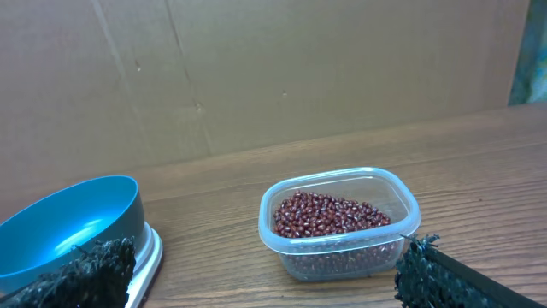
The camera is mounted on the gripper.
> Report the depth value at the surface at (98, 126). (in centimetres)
I'd estimate 63.2cm.
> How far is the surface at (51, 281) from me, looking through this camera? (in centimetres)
Its depth is about 6.2cm.
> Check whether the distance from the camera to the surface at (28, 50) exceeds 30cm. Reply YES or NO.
YES.
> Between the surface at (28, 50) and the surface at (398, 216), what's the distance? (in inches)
The distance is about 29.3in.
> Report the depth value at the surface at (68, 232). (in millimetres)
About 375mm from the camera.
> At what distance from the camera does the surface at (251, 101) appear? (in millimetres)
About 604mm.
